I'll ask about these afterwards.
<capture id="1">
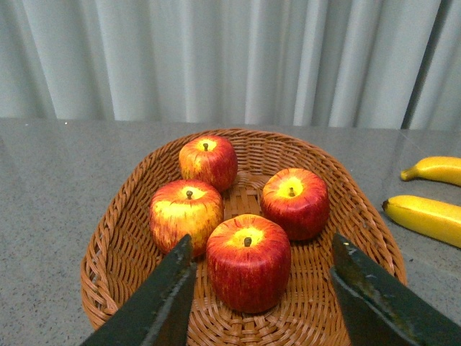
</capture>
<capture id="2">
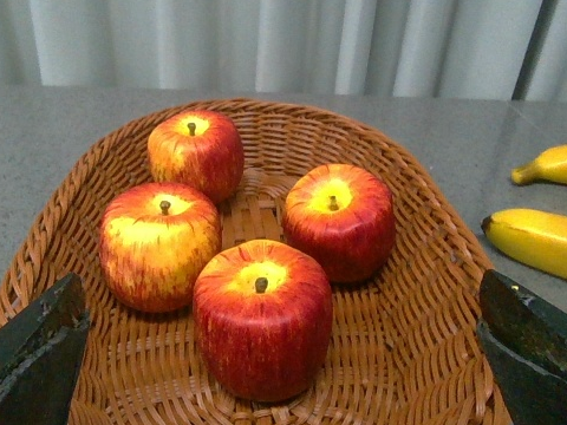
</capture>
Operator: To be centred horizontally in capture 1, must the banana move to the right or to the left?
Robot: left
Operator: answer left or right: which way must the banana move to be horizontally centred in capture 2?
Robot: left
